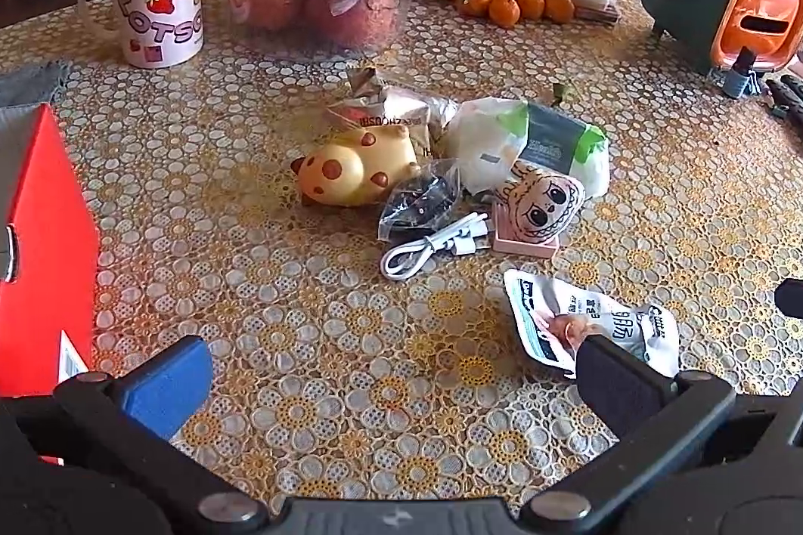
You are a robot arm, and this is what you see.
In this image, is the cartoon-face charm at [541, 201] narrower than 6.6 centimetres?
Yes
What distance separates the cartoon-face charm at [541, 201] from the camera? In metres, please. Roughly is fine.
0.34 metres.
